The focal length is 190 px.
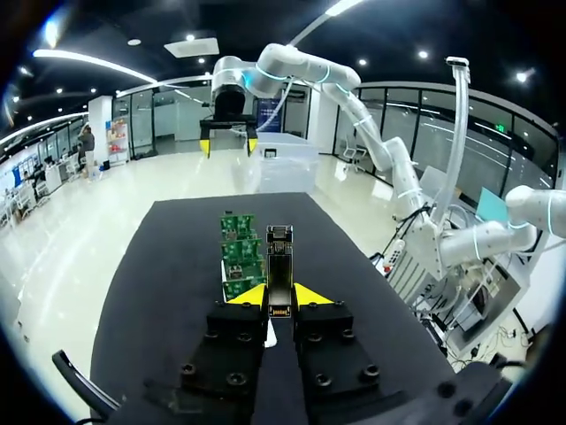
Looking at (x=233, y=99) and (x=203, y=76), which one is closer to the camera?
(x=233, y=99)

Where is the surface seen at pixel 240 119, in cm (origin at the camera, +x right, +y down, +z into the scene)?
(-10.4, -22.9, 39.2)

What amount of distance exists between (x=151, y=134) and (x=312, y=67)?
5.875m

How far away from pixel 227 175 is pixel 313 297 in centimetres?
342.7

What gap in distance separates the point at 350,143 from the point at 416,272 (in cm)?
506.5

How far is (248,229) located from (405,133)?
171.13 inches

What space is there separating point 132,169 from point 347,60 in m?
5.766

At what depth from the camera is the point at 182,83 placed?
3.814m

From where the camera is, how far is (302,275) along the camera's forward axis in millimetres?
422

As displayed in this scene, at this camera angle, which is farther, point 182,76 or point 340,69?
point 182,76

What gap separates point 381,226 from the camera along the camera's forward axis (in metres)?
2.280

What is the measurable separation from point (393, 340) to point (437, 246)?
42.8 cm

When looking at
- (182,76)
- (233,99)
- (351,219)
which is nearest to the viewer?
(233,99)

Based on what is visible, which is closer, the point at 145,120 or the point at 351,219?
the point at 351,219

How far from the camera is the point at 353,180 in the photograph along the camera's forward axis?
13.025ft

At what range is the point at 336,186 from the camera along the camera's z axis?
3.450 metres

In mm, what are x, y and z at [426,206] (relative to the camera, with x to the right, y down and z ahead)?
(578, -36, 598)

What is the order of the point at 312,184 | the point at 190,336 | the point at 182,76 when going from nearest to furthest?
the point at 190,336
the point at 312,184
the point at 182,76

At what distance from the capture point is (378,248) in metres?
1.845

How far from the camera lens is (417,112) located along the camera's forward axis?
8.825ft

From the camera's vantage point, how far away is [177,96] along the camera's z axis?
3.990 m

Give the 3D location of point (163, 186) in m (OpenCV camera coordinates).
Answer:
(-2.084, -0.500, 2.678)

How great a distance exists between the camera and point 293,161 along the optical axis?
245.2 centimetres
